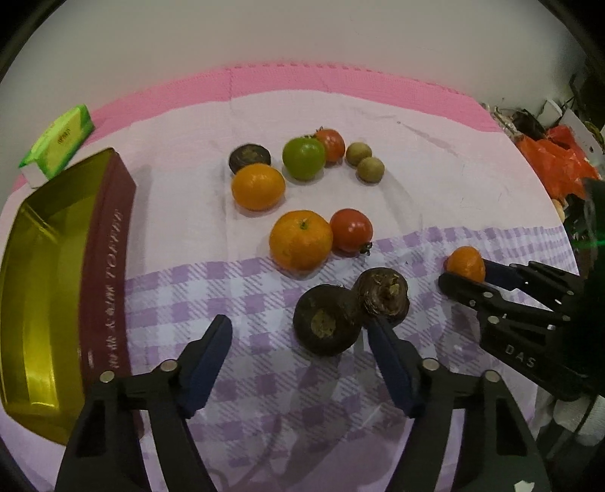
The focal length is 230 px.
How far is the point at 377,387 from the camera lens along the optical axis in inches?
5.02

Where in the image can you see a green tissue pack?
(58, 145)

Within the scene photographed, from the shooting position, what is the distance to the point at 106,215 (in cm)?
12.1

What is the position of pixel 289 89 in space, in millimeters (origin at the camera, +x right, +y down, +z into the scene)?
(-17, -242, 274)

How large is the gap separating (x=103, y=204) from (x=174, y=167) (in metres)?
0.09

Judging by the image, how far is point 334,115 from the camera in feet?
0.80

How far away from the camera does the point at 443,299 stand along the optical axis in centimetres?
15.4

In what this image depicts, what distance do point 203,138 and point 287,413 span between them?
0.26 metres

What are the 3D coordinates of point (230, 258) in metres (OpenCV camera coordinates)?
(-0.049, 0.001, 0.156)

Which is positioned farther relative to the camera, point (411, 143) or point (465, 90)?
point (465, 90)

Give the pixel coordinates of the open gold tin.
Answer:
(42, 272)

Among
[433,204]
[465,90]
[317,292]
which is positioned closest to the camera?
[317,292]

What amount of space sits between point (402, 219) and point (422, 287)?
2.38 inches

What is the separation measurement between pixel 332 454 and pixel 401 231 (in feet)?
0.56

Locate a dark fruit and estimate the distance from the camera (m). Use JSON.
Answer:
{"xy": [249, 158], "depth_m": 0.174}

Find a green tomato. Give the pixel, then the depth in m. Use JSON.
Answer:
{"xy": [303, 158], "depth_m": 0.173}

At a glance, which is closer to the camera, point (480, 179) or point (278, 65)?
point (480, 179)

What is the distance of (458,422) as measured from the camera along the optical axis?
0.372 feet

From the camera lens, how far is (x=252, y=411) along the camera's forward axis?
0.373 feet

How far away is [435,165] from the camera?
0.743ft

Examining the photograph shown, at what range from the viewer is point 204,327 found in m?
0.13
